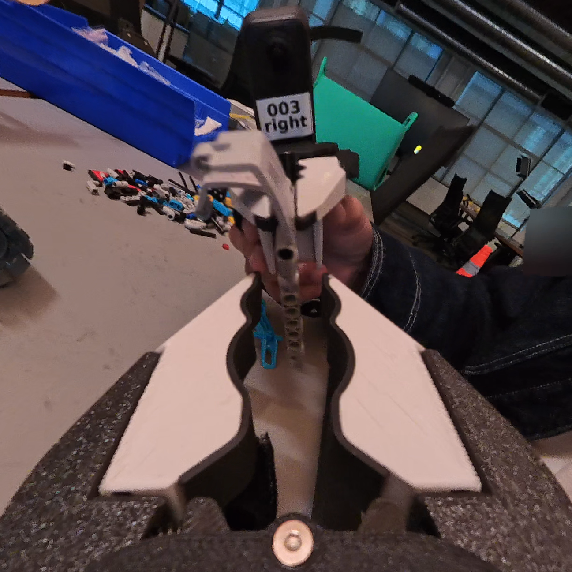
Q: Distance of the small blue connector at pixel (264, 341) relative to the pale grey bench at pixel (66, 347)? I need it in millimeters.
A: 140 millimeters
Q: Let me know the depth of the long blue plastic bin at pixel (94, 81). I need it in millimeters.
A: 525 millimeters
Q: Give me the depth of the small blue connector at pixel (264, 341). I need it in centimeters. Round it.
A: 30 centimeters
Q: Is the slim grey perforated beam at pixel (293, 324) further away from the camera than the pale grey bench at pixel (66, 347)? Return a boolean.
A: False
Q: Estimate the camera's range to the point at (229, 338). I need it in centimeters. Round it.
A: 10 centimeters
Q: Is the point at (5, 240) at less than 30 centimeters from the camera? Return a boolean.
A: True
